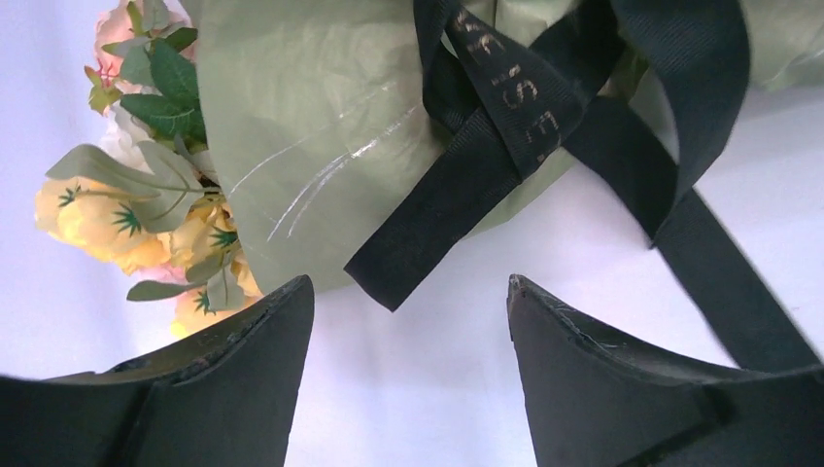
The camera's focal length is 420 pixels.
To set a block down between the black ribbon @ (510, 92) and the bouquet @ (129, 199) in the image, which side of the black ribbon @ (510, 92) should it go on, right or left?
left

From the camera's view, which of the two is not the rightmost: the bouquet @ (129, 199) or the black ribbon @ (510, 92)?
the bouquet

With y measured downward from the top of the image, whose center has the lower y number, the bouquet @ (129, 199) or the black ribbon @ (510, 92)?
the black ribbon

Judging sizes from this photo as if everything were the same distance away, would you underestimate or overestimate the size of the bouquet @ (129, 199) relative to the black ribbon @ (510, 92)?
underestimate

